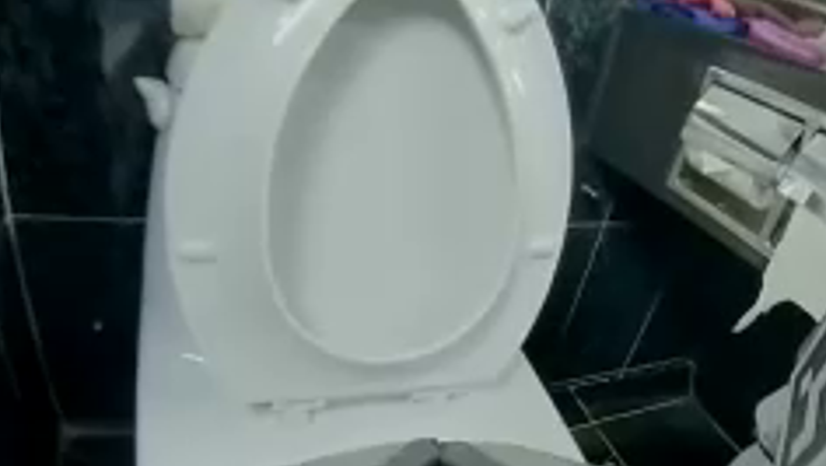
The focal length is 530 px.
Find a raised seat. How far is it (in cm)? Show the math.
Pixel: (369, 131)
Endpoints: (169, 147), (568, 147)
Apparent span = 568 - 169 = 399 px
True span ≈ 33.7 cm
Distance from the camera = focal length · true span / apparent span = 530 · 33.7 / 399 = 44.8 cm
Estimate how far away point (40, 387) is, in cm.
66.7
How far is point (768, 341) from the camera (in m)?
1.009
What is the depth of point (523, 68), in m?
0.449
